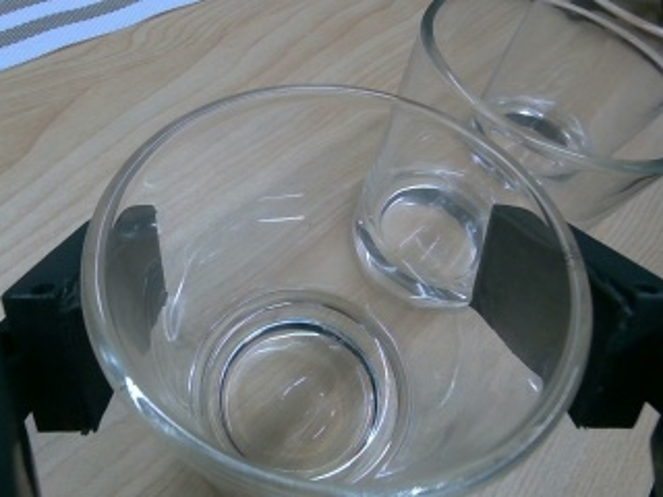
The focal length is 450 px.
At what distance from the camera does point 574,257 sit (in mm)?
82

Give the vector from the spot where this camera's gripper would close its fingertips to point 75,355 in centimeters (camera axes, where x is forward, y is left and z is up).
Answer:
(-3.9, 3.7, -2.2)

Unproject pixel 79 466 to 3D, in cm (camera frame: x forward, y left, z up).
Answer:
(11.9, 7.0, -6.1)

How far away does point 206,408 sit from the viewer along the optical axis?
0.127 metres

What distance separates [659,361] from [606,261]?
0.68 inches

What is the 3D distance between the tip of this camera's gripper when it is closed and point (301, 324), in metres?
0.059

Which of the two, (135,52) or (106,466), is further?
(135,52)

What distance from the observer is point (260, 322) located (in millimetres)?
153

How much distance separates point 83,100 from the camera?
19.1 centimetres

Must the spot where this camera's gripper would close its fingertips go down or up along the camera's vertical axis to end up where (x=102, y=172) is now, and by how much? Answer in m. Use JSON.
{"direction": "up", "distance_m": 0.026}

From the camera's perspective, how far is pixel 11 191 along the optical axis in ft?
0.520

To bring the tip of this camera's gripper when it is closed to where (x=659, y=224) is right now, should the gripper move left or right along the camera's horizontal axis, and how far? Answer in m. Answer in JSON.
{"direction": "right", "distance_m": 0.169}

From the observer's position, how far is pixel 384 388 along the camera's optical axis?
0.487 ft

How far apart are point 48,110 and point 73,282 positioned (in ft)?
0.502

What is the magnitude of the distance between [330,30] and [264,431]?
23.1cm

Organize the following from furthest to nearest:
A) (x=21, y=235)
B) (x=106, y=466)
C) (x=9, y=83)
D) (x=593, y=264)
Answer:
1. (x=9, y=83)
2. (x=21, y=235)
3. (x=106, y=466)
4. (x=593, y=264)

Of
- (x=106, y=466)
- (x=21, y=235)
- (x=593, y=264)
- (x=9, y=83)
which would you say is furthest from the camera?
(x=9, y=83)

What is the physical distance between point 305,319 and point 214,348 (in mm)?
34

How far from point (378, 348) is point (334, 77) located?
0.154 meters

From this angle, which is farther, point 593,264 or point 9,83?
point 9,83

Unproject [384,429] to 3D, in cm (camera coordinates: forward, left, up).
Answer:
(13.9, -1.6, -5.5)

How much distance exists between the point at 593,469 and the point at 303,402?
10.1 cm

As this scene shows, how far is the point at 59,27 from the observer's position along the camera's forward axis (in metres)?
0.213

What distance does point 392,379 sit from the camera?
0.495 feet

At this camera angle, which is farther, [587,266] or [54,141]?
[54,141]

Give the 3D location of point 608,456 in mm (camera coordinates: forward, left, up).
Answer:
(161, -94, -71)

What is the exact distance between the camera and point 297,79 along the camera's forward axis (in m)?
0.234
